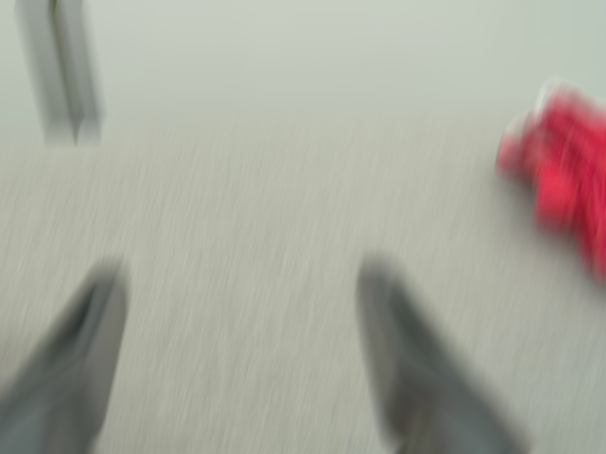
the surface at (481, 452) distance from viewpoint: 7.2 centimetres
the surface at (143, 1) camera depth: 66.2 centimetres
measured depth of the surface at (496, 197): 36.0 centimetres
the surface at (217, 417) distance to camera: 21.2 centimetres
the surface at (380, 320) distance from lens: 9.5 centimetres
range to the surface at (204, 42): 69.8 centimetres
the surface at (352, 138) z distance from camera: 42.5 centimetres
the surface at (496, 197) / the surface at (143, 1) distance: 49.2 centimetres
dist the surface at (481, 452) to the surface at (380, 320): 2.7 centimetres
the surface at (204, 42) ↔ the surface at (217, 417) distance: 57.6 centimetres
